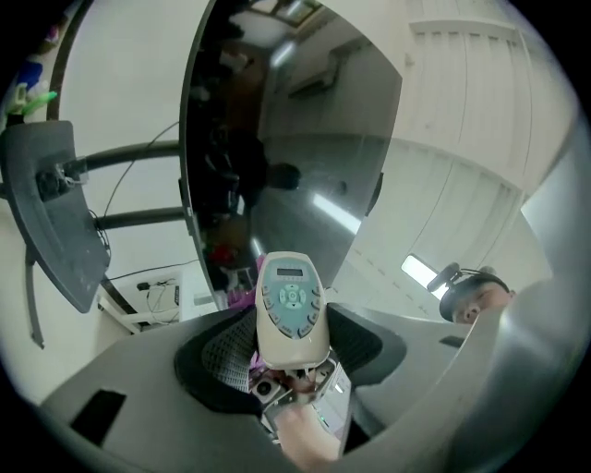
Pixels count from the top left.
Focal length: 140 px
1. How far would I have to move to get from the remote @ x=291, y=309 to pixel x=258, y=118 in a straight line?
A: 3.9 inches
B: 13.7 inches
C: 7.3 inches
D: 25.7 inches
B
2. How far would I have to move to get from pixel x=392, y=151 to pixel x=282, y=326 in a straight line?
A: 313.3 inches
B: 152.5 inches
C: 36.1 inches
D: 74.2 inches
D
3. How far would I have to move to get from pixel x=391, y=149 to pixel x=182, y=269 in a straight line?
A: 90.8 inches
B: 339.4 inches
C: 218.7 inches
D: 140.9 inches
A
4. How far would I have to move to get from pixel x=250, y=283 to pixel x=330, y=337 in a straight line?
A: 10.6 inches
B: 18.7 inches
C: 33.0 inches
B
